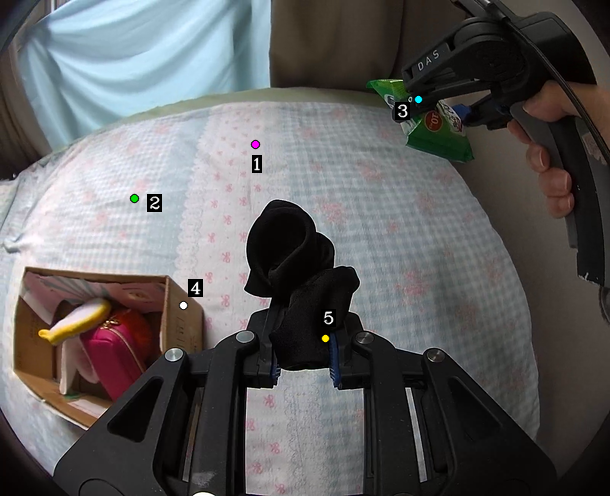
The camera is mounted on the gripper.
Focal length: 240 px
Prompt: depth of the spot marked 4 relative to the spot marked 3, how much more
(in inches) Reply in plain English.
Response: Depth-wise, the spot marked 4 exceeds the spot marked 3 by 2.4 inches.

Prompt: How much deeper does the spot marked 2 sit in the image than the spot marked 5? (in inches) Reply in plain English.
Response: Along the optical axis, the spot marked 2 is offset behind the spot marked 5 by 10.3 inches.

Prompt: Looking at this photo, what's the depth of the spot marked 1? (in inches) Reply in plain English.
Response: The camera sees the spot marked 1 at a depth of 17.0 inches.

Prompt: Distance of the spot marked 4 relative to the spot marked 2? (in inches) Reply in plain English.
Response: The actual distance between the spot marked 2 and the spot marked 4 is close to 11.2 inches.

